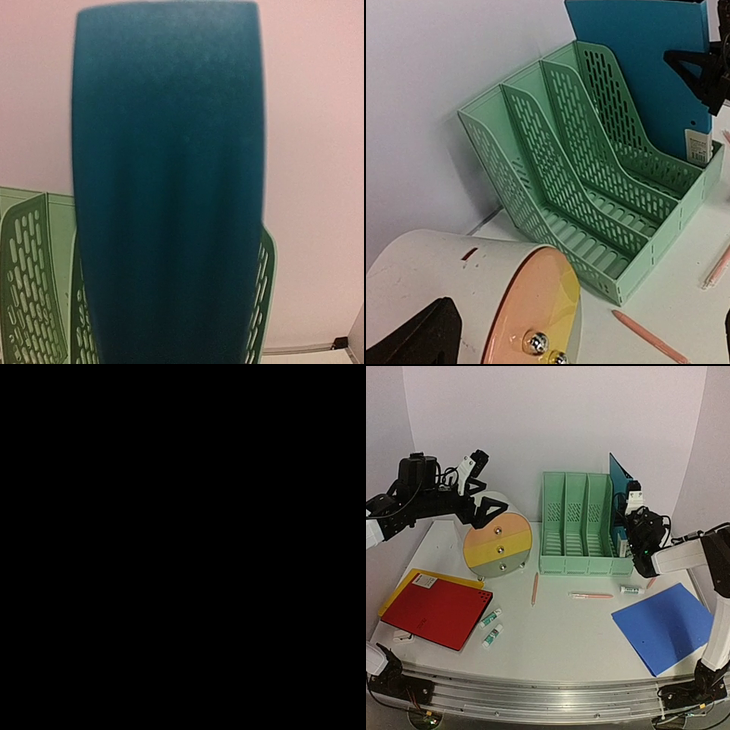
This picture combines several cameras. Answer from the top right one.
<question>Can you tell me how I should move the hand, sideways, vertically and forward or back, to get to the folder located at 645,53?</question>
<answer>3.0 inches to the right, then 1.5 inches up, then 16.2 inches forward</answer>
